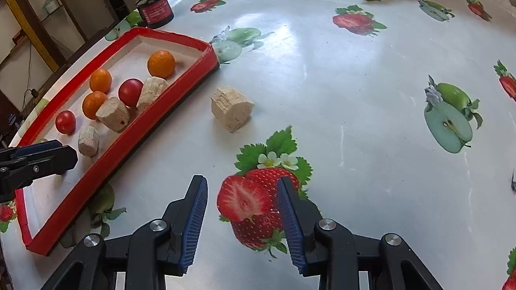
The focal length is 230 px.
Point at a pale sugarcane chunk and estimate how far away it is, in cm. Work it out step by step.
Pixel: (231, 106)
Edge pixels: (213, 93), (246, 121)
Span in pixels = √((246 - 213)² + (121 - 93)²) = 43 px
True span ≈ 3.6 cm
Distance = focal length × true span / span in pixels = 230 × 3.6 / 43 = 19.3 cm
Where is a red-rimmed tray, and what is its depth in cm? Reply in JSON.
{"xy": [53, 201], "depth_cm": 18.6}
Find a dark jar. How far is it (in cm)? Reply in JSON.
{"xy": [154, 9], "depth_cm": 35.0}
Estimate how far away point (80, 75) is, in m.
0.294
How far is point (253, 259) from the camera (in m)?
0.129
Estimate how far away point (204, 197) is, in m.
0.109
